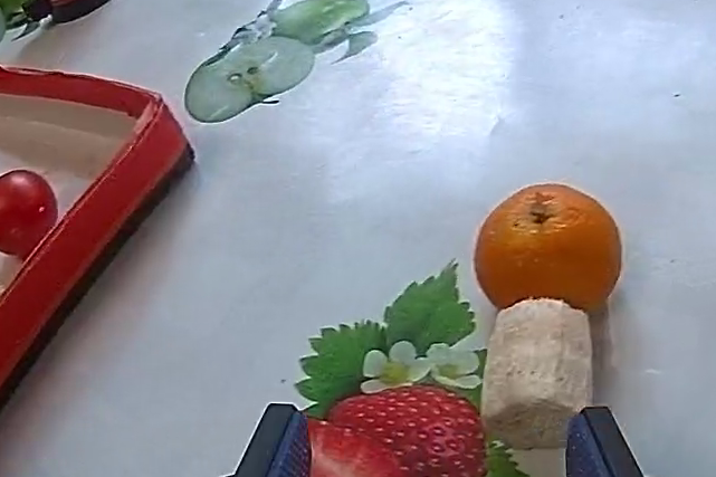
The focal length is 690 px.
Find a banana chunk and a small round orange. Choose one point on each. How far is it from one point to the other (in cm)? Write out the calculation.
Banana chunk: at (536, 365), depth ≈ 14.1 cm
Small round orange: at (549, 239), depth ≈ 15.5 cm
Difference in the image plane ≈ 2.7 cm
Depth difference = 15.5 - 14.1 = 1.4 cm
Distance = √(difference in the image plane² + depth difference²) = √(2.7² + 1.4²) = 3.0 cm
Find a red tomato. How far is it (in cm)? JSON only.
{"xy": [15, 204], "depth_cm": 21.2}
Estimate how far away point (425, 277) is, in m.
0.190
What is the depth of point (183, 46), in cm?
30.9
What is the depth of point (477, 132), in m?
0.225
